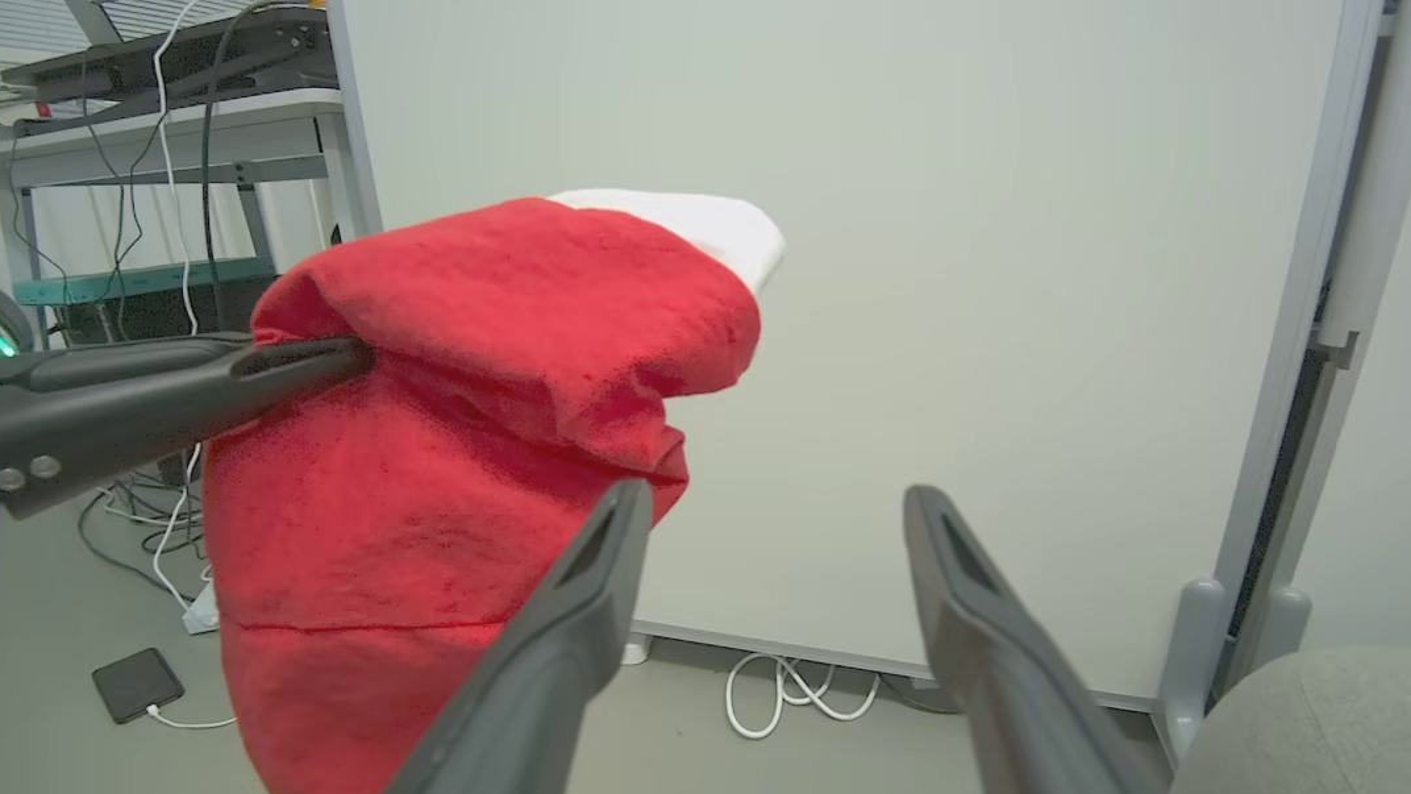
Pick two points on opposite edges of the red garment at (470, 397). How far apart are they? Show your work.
Physical span ≈ 14.2 cm
Endpoints: (223, 648), (644, 222)
Span in pixels = √((644 - 223)² + (648 - 222)²) = 599 px
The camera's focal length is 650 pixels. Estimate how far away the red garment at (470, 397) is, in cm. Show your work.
Distance from the camera = focal length × physical span / span in pixels = 650 × 14.2 / 599 = 15.4 cm
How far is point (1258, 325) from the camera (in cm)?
57.4
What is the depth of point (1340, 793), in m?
0.317
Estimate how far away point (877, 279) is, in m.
0.648
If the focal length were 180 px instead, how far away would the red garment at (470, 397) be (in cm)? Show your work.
Distance from the camera = focal length × physical span / span in pixels = 180 × 14.2 / 599 = 4.3 cm
